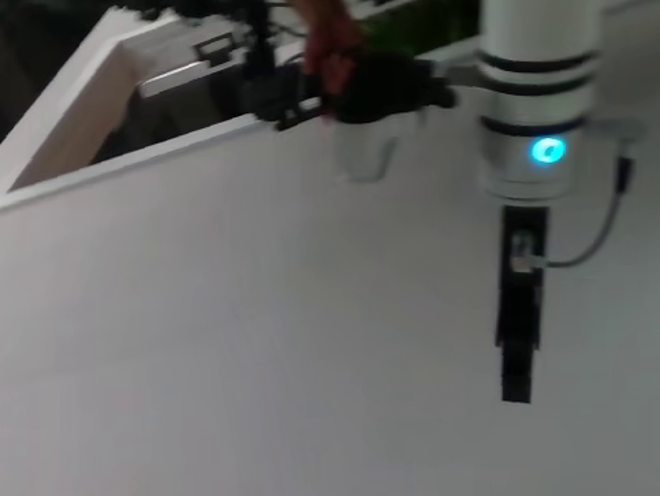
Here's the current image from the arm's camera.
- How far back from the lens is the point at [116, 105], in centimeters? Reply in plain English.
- Roughly 189.0 centimeters from the viewpoint.
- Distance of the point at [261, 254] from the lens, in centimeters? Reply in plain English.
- It's about 102.8 centimeters away.
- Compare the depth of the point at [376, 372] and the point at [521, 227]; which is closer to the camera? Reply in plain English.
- The point at [521, 227] is nearer the lens.
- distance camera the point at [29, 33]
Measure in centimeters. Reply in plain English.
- 365.1 centimeters, roughly.
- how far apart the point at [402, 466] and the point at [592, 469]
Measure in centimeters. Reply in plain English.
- About 14.8 centimeters, straight-line.
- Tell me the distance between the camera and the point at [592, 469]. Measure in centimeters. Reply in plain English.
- 63.7 centimeters or so.
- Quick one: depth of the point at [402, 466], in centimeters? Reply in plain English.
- The depth is 69.1 centimeters.
